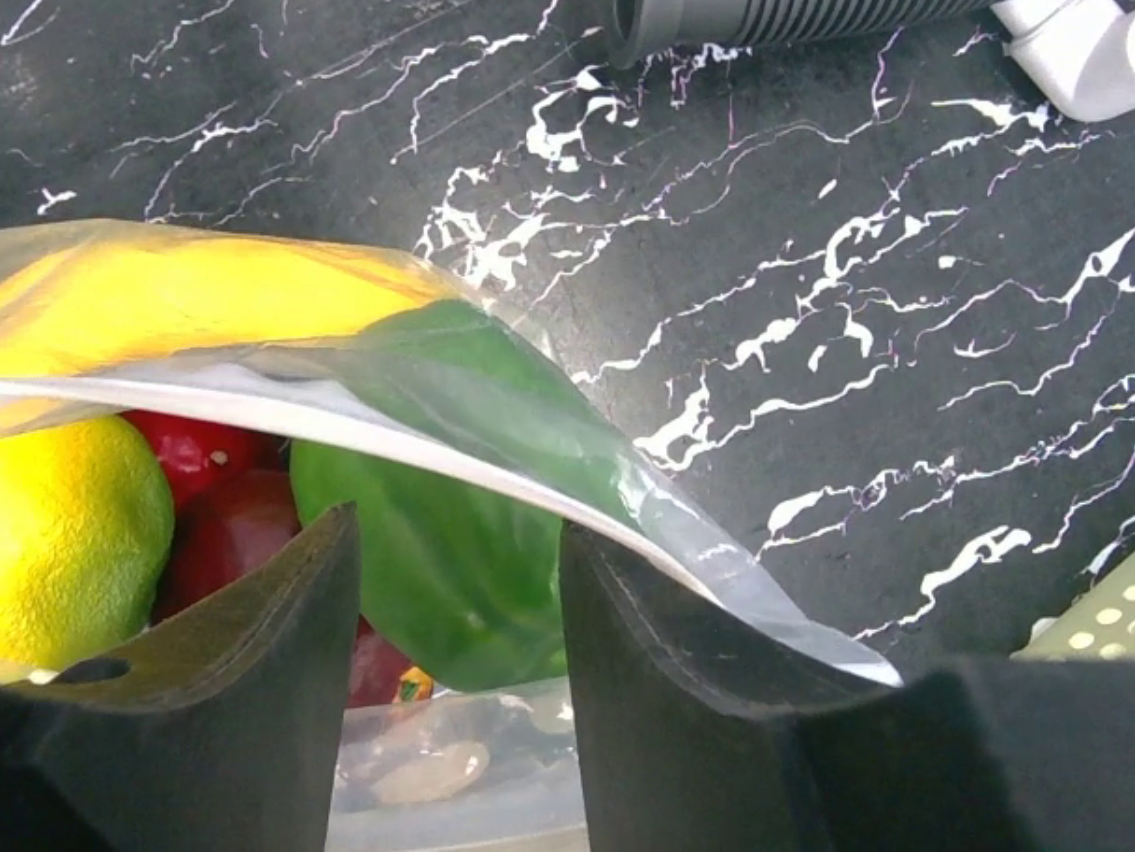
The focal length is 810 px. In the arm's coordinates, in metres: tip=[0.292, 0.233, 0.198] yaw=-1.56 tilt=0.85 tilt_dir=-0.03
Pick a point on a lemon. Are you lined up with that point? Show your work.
Lemon: at (40, 529)
Where the gripper would land if it went straight down: (436, 450)
Gap right in the picture ≈ -0.092 m
Gap up in the picture ≈ -0.008 m
Picture right, in the arm's axes = (cos(yaw), sin(yaw)) = (cos(-1.56), sin(-1.56)) = (0.011, -1.000)
Picture up, in the arm's axes = (-sin(yaw), cos(yaw)) = (1.000, 0.011)
Move = gap right * picture right + gap up * picture up = -0.092 * (0.011, -1.000) + (-0.008) * (1.000, 0.011) = (-0.009, 0.092) m
Goal = tip + move = (0.292, 0.233) + (-0.009, 0.092) = (0.283, 0.325) m
Distance to move = sqrt((-0.009)^2 + 0.092^2) = 0.092 m
Lined up (within 0.02 m)? 0.092 >= 0.02, so no
